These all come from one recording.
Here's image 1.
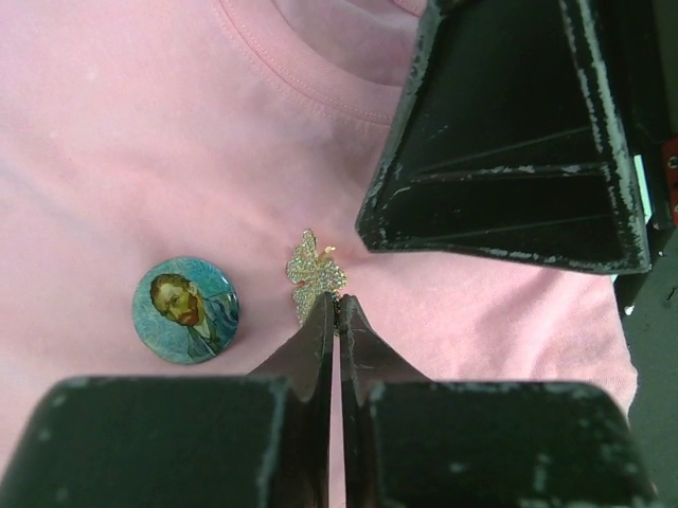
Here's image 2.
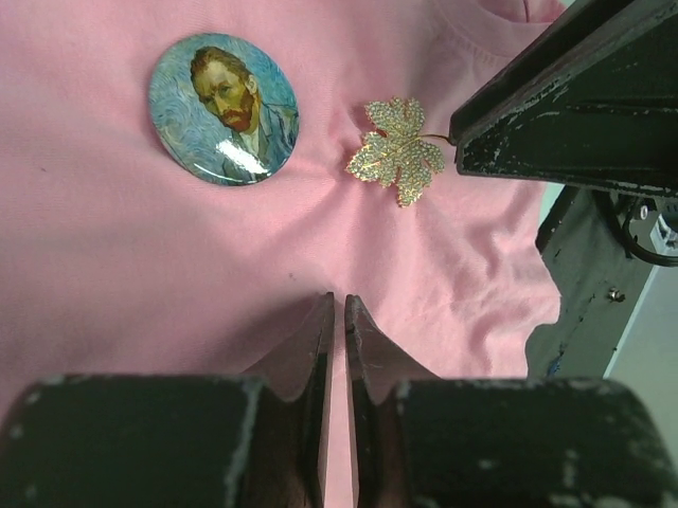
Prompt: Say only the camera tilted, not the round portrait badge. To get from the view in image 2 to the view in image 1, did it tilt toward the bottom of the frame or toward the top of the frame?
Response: toward the top of the frame

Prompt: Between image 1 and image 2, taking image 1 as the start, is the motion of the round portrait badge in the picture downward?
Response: no

